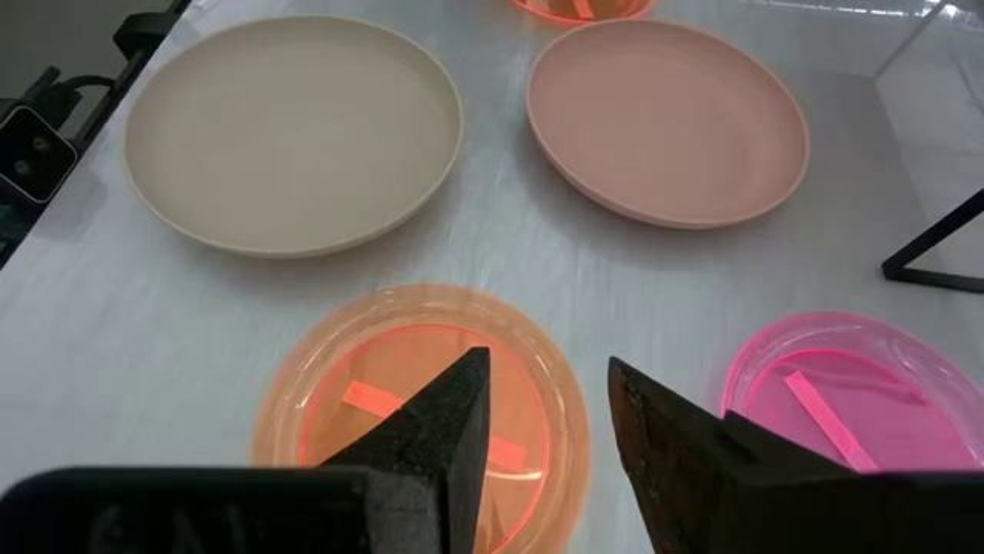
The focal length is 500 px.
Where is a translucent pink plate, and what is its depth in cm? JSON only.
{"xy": [838, 382], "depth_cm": 26.9}
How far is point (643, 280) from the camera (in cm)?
29.5
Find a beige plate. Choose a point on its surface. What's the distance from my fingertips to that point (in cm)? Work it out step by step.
Where the fingertips would meet: at (543, 365), depth ≈ 10.9 cm
Beige plate: at (295, 122), depth ≈ 32.4 cm
Forward = object depth − fingertip depth = 32.4 − 10.9 = 21.5 cm
Right of the fingertips ≈ -14.1 cm
Down from the fingertips ≈ -12.2 cm
Distance = √(forward² + right² + down²) = √(21.5² + (-14.1)² + (-12.2)²) = 28.5 cm
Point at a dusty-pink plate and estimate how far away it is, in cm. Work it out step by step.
Position in the image: (668, 122)
Edge pixels: (529, 85), (806, 164)
Span in pixels = √((806 − 529)² + (164 − 85)²) = 288 px
True span ≈ 18.7 cm
Distance = focal length × true span / span in pixels = 500 × 18.7 / 288 = 32.5 cm
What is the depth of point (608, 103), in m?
0.359
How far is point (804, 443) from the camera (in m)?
0.252
